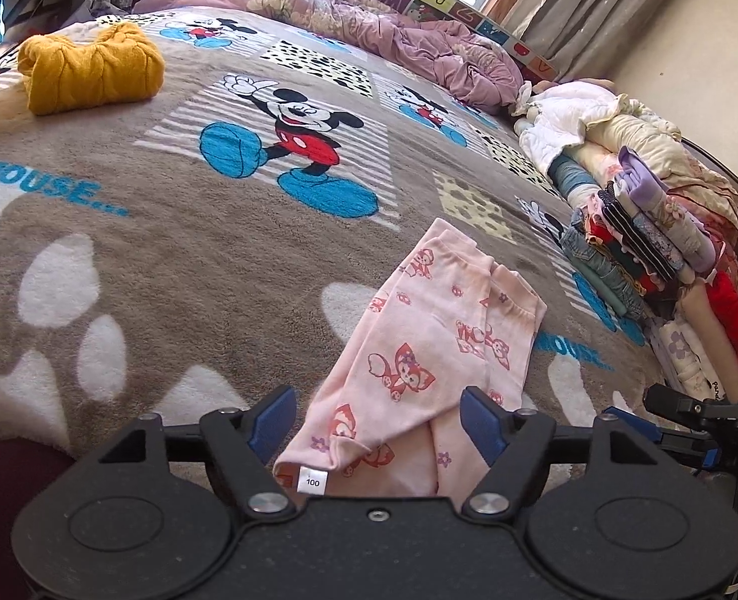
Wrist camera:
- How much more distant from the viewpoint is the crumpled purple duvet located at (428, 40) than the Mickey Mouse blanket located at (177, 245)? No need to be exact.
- 106 cm.
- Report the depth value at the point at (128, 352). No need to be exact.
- 19 cm.
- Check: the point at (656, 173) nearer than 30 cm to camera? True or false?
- False.
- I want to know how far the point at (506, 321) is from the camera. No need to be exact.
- 38 cm.
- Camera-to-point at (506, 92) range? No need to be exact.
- 134 cm.
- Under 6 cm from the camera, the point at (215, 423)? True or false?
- False.
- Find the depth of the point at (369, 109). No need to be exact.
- 66 cm.
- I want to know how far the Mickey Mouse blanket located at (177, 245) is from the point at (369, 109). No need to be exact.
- 54 cm.
